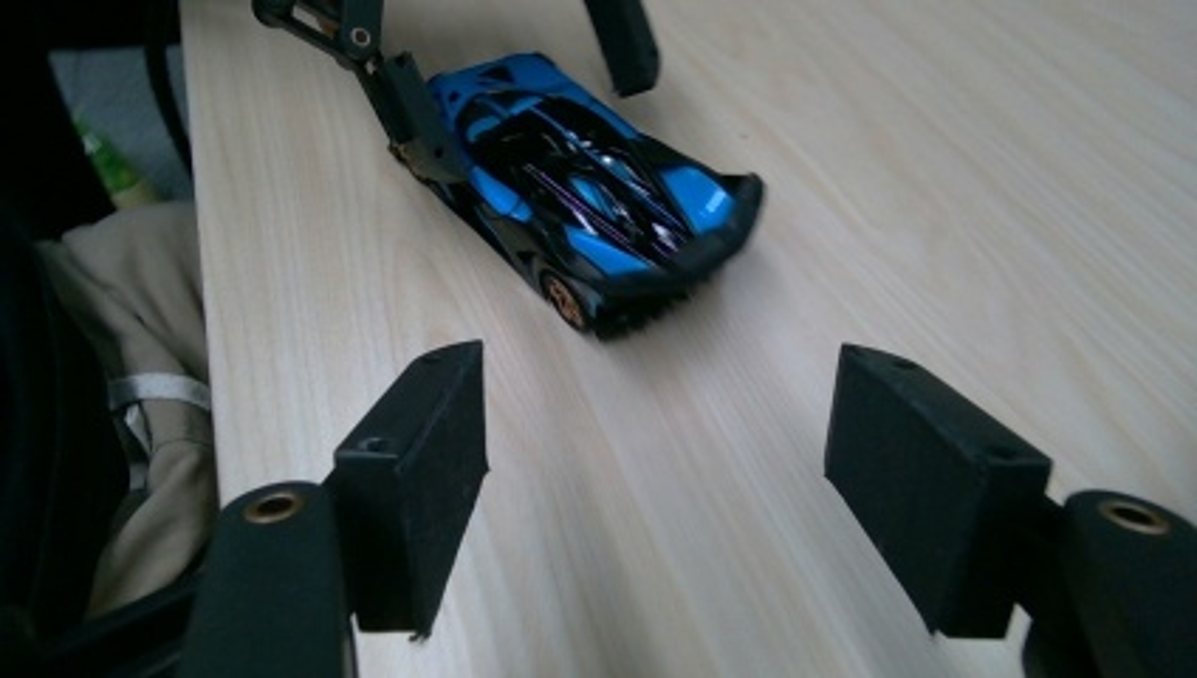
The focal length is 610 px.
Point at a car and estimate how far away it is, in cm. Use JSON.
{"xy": [605, 213], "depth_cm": 18.9}
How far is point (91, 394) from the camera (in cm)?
26.3
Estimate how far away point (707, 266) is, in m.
0.175
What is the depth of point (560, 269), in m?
0.183
